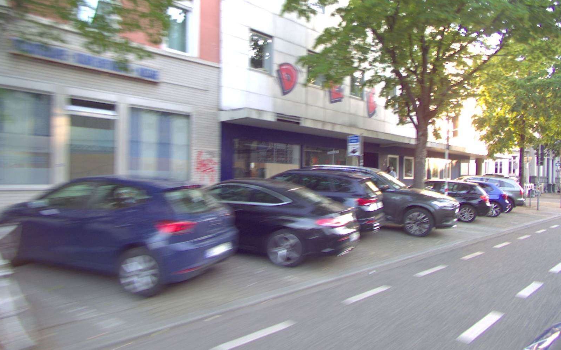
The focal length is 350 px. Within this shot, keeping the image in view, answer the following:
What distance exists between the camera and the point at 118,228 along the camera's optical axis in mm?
4284

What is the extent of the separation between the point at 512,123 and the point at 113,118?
20.0 meters

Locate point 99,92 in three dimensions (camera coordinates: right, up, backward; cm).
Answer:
(-496, 218, -922)

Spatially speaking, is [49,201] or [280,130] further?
[280,130]

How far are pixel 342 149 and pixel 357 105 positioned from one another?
2357 mm

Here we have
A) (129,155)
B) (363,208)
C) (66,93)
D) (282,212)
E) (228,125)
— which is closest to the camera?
(282,212)

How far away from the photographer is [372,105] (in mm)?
18335

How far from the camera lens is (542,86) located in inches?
741

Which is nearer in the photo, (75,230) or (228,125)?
(75,230)

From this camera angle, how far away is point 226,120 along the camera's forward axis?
39.3ft

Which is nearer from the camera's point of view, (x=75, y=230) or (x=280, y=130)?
(x=75, y=230)

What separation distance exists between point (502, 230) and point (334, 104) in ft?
26.8

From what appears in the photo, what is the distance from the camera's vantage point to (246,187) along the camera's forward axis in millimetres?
6595

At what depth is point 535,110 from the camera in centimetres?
1743

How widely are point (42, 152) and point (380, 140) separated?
1486cm

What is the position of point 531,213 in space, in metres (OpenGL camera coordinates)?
(11.32, -1.70, -16.60)

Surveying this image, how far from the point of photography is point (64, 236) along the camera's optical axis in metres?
4.60

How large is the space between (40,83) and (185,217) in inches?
266

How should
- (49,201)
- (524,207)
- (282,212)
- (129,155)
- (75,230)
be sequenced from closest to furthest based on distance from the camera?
(75,230) → (49,201) → (282,212) → (129,155) → (524,207)

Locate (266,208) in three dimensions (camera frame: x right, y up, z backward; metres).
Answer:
(-0.25, -0.57, -6.09)

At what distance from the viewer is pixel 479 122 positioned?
1807 cm

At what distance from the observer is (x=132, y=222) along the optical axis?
424cm

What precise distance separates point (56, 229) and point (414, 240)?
7.63 m
